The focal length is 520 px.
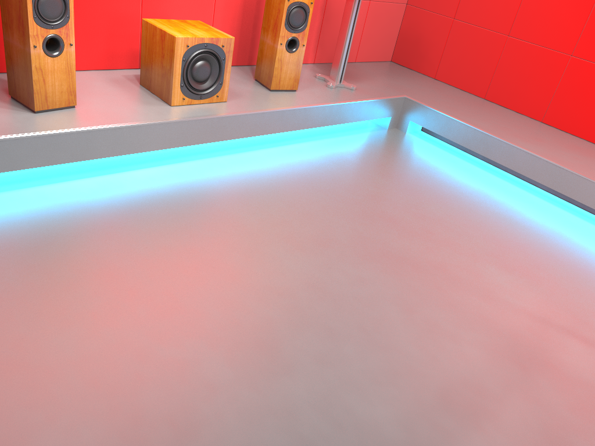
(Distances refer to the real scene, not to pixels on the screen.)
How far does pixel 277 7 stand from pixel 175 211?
1.51 meters

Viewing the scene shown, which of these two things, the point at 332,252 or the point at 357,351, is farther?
the point at 332,252

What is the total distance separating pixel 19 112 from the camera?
7.54 feet

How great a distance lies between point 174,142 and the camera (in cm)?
262

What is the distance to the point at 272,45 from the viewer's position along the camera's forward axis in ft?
10.4

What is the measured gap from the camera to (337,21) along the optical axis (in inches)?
160

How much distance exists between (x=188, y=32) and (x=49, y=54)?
71 centimetres

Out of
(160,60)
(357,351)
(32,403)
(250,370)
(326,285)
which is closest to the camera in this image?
(32,403)

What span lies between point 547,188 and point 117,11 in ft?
9.40

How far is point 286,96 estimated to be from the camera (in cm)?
325

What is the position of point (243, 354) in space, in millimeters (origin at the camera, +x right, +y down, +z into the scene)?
(-173, 423, 1657)

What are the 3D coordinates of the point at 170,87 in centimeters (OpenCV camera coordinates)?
(-66, -70, 268)

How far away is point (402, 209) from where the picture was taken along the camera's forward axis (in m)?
2.76

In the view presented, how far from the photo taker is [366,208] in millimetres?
2696

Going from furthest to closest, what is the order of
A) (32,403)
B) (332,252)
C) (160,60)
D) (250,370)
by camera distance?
(160,60) > (332,252) > (250,370) > (32,403)

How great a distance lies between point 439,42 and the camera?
172 inches

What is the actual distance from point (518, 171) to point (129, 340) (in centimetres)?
266

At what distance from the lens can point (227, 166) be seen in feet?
9.21

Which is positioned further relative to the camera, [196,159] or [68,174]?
[196,159]

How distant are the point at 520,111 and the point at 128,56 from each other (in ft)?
9.50

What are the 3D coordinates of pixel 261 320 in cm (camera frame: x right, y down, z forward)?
(-13, 34, 181)

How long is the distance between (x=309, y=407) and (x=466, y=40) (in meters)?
3.60

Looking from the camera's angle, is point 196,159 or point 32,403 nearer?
point 32,403
